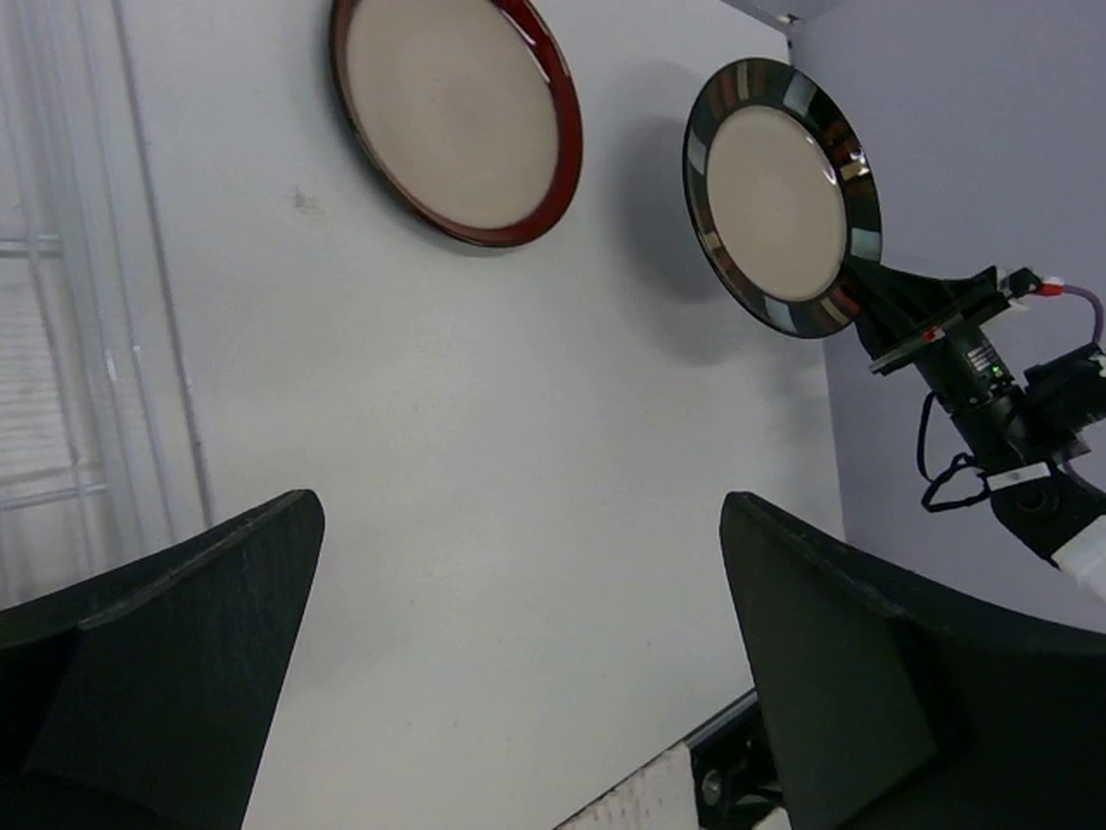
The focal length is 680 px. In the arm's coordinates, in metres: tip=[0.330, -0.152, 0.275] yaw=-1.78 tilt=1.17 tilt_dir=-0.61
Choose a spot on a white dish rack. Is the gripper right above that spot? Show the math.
White dish rack: at (101, 459)
Spot straight below the gripper: (189, 505)
Error right in the picture ≈ -0.039 m
Error up in the picture ≈ 0.020 m
Picture right, in the arm's axes = (cos(yaw), sin(yaw)) = (cos(-1.78), sin(-1.78)) = (-0.208, -0.978)
Picture up, in the arm's axes = (-sin(yaw), cos(yaw)) = (0.978, -0.208)
Move = error right × picture right + error up × picture up = -0.039 × (-0.208, -0.978) + 0.020 × (0.978, -0.208) = (0.028, 0.034) m
Target = tip + move = (0.330, -0.152) + (0.028, 0.034) = (0.358, -0.118) m
Length of the move = √(0.028² + 0.034²) = 0.044 m
Lined up (within 0.02 m)? 0.044 ≥ 0.02, so no
